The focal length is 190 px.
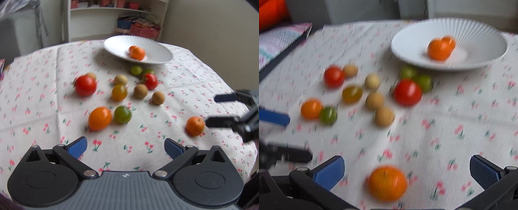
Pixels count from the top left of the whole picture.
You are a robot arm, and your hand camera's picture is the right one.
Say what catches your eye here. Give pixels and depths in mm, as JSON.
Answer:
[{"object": "white ribbed plate", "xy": [483, 35], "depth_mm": 334}, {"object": "lone orange", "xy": [387, 183], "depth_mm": 164}]

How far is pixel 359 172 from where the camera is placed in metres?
0.20

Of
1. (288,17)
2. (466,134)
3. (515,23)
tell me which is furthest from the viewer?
(515,23)

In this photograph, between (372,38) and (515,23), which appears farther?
(515,23)

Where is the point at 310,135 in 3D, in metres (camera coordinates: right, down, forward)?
(-0.112, 0.042, 0.259)

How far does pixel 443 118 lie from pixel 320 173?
0.592ft

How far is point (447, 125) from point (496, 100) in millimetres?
86

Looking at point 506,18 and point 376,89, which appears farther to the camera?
point 506,18

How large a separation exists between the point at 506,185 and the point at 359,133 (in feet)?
0.66

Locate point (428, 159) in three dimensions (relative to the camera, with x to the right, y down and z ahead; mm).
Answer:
(43, 59, 199)

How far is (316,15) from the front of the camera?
0.57 meters

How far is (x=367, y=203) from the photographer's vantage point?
17.3 centimetres

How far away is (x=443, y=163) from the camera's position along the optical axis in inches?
7.52

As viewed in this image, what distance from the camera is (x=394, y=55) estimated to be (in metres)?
0.38

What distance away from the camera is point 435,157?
0.655ft

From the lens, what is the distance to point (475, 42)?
339 millimetres

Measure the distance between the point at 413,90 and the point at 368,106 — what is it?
65 mm

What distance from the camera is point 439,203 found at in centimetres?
16.1
